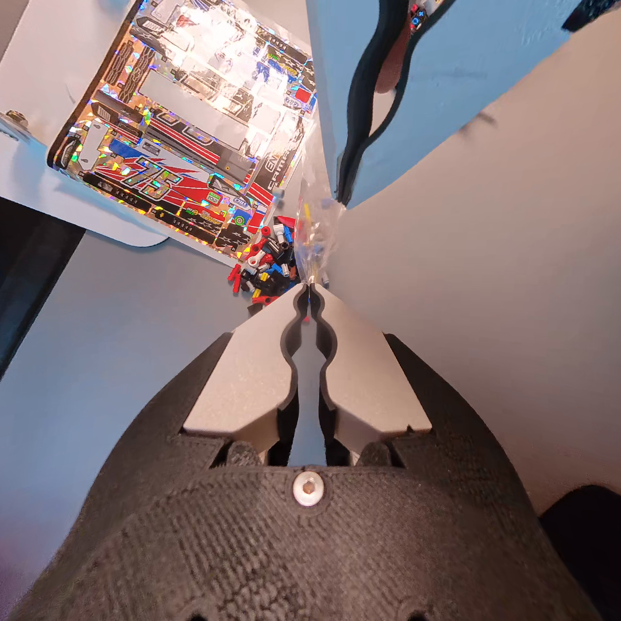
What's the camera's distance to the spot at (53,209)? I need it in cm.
approximately 20.4cm
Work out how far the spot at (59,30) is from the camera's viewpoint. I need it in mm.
approximately 206mm
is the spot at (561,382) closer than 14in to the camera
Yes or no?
yes
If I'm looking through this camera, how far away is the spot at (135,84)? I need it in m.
approximately 0.203m
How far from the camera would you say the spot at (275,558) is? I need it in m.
approximately 0.042m
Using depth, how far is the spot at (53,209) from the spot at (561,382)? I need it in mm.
approximately 455mm
